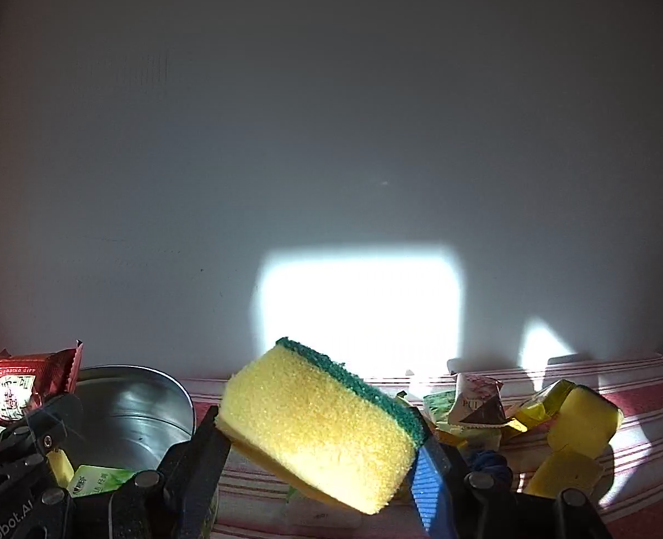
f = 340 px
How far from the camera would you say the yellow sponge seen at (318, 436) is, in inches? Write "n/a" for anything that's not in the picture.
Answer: ~3.3 inches.
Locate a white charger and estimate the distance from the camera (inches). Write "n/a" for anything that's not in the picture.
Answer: n/a
